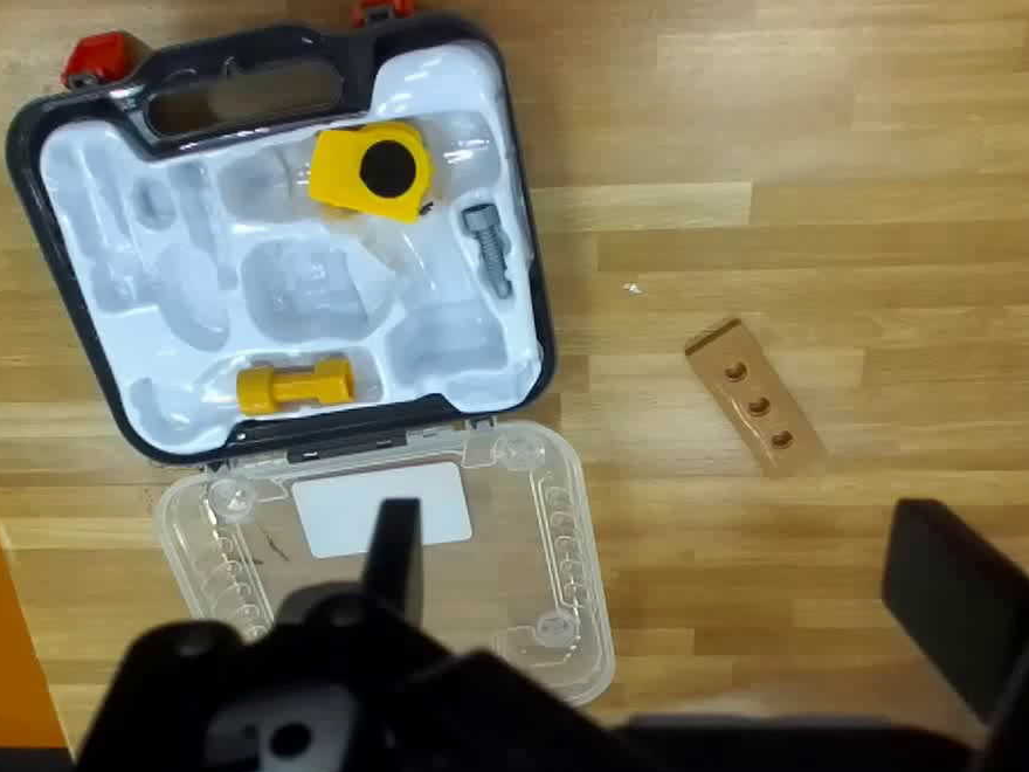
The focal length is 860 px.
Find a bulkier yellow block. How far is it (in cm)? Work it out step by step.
Location: (352, 170)
Endpoints: (312, 154), (433, 177)
Size in pixels = sqrt((433 - 312)^2 + (177 - 154)^2) = 123 px
Real size: about 6.6 cm
Depth = focal length * real size / size in pixels = 860 * 6.6 / 123 = 46.1 cm
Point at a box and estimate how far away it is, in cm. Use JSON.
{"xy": [310, 288], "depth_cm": 51.5}
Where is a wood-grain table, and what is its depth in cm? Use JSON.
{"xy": [919, 270], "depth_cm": 52.9}
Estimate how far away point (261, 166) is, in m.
0.476
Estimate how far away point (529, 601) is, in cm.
63.6
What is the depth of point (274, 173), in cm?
48.1
